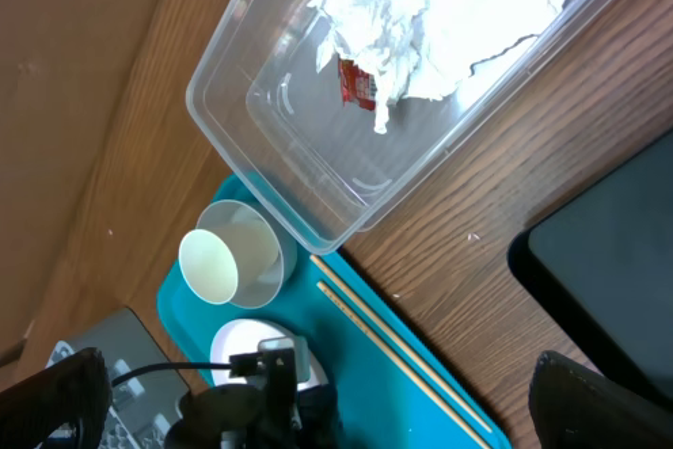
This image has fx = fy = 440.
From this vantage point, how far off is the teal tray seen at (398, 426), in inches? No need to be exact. ~18 in
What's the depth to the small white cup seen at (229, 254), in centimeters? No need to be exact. ~41 cm
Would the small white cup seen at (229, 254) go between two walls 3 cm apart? no
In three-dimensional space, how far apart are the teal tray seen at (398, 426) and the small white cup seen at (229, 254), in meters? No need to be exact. ~0.26 m
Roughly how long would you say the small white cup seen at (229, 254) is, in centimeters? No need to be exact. ~10 cm
